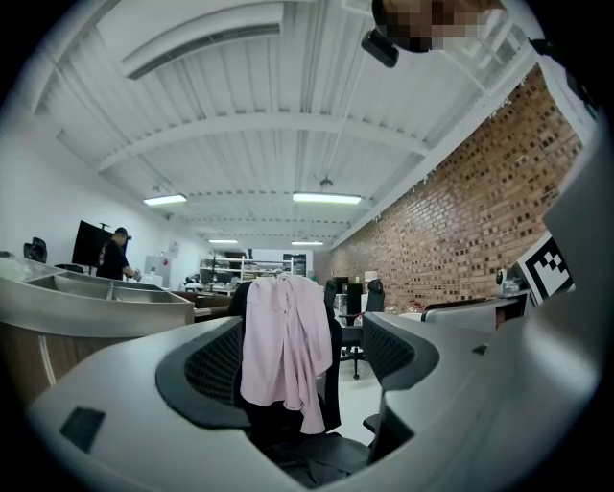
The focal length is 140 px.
distance from camera to the pink shirt seen at 284,346? 38 centimeters
What's nearer the camera in this picture, the surface at 358,353 or the surface at 292,222? the surface at 358,353
Could you estimate how far the surface at 352,319 is from the camera? 209 centimeters
